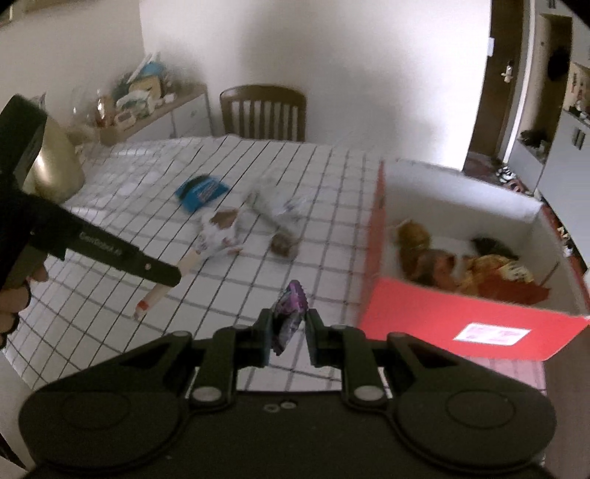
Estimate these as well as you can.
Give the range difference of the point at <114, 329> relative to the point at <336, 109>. -84.2cm.
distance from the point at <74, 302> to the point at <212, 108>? 123.7cm.
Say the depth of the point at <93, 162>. 67.6cm.
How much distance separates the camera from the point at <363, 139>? 120.5cm.
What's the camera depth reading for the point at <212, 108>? 124.5cm.
